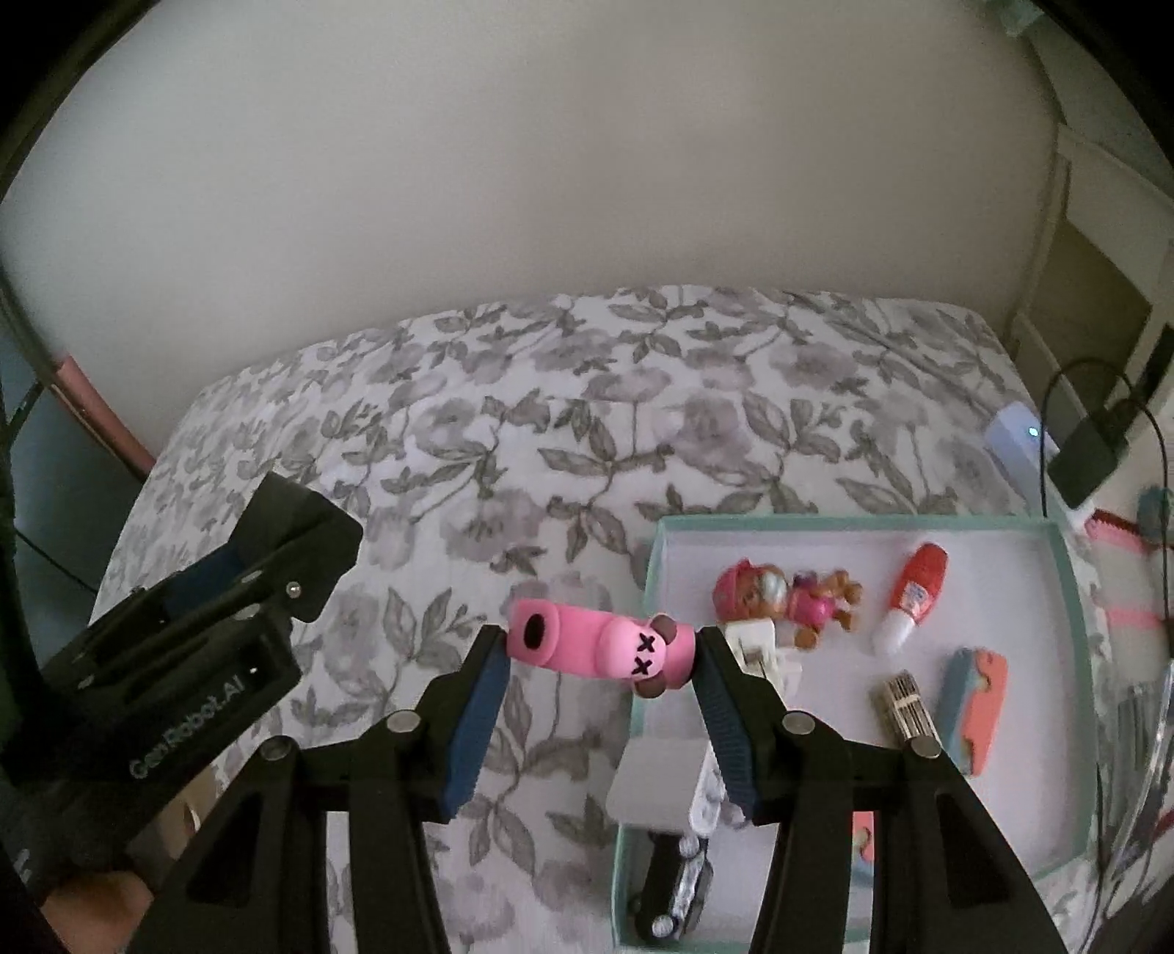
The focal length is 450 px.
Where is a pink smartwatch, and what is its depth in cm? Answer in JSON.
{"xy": [577, 641], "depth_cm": 9.7}
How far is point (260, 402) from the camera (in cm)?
50.9
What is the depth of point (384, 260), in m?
0.463
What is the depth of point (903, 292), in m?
0.386
